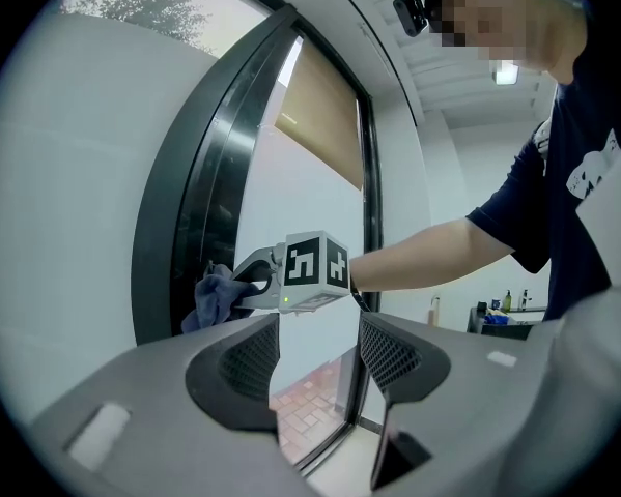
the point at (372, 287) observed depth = 22.9 cm
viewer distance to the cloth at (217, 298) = 20.8 cm
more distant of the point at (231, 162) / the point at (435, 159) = The point at (435, 159)
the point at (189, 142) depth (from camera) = 20.3 cm
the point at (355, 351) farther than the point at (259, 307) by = 60.8 cm
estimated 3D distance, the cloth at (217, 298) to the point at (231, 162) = 28.6 cm
